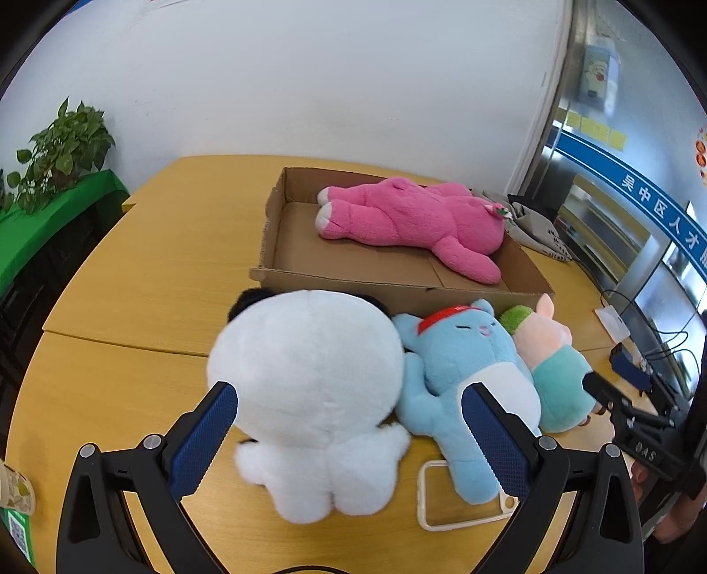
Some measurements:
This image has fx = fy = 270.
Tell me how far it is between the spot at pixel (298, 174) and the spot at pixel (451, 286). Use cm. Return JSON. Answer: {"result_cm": 36.2}
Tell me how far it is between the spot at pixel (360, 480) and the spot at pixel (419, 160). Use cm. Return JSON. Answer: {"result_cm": 100.3}
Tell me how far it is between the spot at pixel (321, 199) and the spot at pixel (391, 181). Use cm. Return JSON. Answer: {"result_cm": 13.7}
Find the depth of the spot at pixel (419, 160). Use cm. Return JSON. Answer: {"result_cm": 88.2}
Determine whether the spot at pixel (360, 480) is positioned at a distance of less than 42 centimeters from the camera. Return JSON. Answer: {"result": true}
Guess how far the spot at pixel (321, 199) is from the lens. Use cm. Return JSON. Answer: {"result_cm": 49.3}
